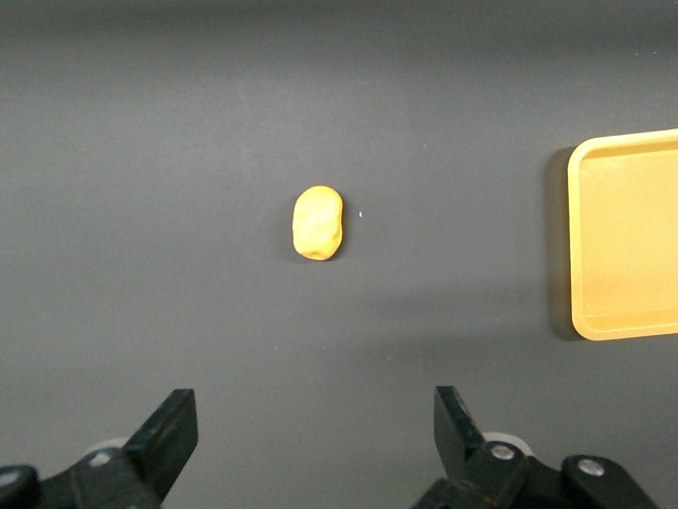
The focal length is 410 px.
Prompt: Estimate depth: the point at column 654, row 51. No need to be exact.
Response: around 52 centimeters

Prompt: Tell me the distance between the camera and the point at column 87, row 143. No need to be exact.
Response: around 54 centimeters

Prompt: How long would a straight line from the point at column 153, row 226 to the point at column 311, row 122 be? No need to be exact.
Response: around 26 centimeters

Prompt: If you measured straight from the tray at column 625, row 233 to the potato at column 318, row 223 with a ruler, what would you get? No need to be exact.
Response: around 41 centimeters

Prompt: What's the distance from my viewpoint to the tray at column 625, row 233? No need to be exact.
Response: around 54 centimeters

